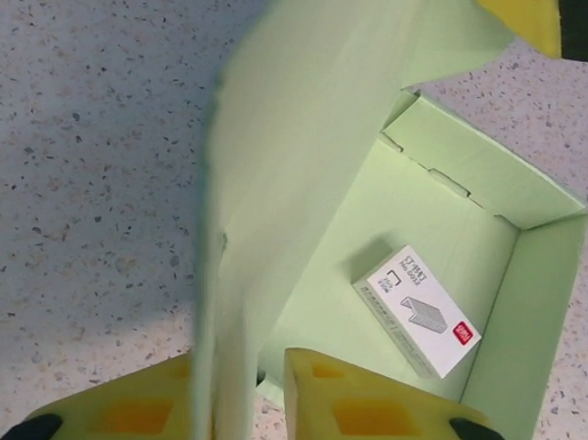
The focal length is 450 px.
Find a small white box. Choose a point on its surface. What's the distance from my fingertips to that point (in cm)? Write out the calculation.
Where the fingertips would meet: at (254, 370), depth ≈ 9.3 cm
Small white box: at (410, 302), depth ≈ 20.2 cm
Ahead = object depth − fingertip depth = 20.2 − 9.3 = 10.9 cm
Right of the fingertips ≈ 7.2 cm
Down from the fingertips ≈ 0.9 cm
Total distance = √(ahead² + right² + down²) = √(10.9² + 7.2² + 0.9²) = 13.1 cm
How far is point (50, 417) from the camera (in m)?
0.06
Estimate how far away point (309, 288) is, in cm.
21.2
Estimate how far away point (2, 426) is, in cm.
16.7
